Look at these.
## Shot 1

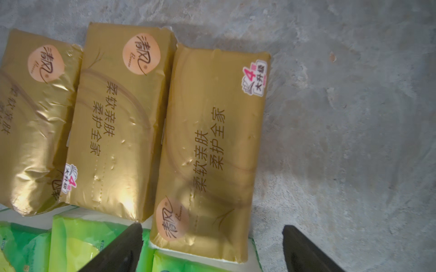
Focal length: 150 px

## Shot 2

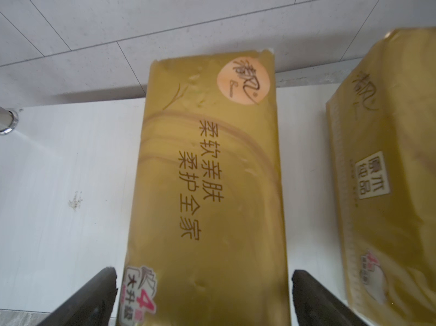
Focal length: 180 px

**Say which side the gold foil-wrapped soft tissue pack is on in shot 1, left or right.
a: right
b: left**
b: left

